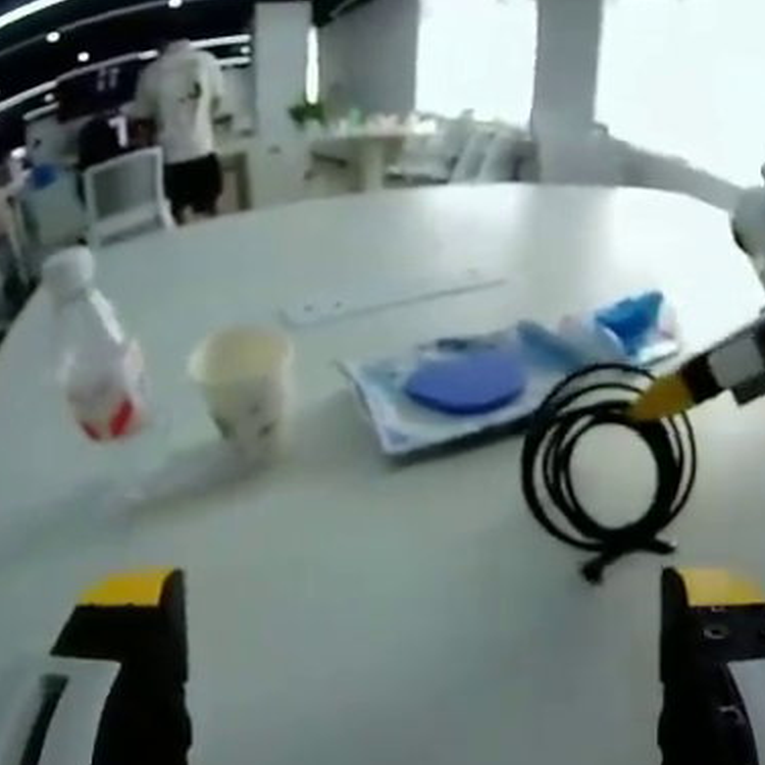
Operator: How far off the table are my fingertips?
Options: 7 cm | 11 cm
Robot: 11 cm
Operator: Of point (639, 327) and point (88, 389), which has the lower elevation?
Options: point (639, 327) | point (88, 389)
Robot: point (639, 327)
